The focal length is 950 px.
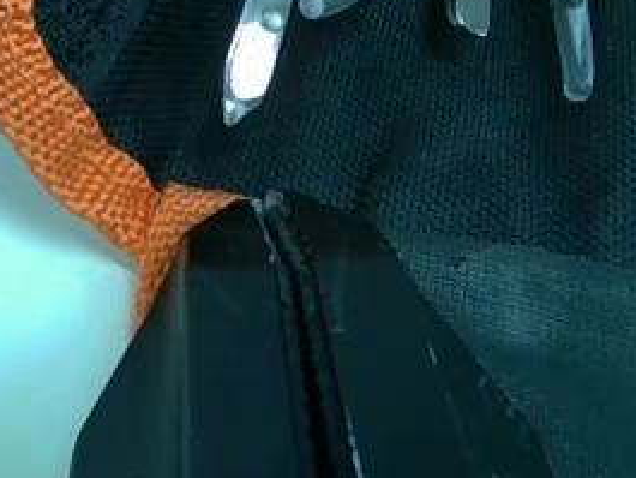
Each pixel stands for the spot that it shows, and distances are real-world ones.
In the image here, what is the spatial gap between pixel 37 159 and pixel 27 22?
1.3 centimetres

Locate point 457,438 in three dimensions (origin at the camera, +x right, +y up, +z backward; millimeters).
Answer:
(9, -13, -66)

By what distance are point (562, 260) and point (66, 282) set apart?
5.3 cm

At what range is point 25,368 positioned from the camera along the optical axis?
3.76 inches

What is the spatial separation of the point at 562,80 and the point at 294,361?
2.51 inches

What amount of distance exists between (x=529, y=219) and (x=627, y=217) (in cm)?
1.1

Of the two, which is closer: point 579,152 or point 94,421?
point 94,421

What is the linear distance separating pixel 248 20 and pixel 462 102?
2.8 centimetres

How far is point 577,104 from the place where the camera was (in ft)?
0.381

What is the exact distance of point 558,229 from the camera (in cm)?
10.7

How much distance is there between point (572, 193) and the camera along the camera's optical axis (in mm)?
110

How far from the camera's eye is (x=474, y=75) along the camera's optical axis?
0.117 meters

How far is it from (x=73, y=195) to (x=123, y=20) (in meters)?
0.019

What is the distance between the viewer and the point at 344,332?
71 mm

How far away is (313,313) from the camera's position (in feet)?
0.243

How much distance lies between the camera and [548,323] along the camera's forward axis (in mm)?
104

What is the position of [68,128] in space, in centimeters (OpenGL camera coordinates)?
(-2.5, 1.1, -9.2)

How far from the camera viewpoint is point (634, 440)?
102 millimetres

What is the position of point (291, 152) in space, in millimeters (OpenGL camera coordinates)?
(-3, 10, -107)
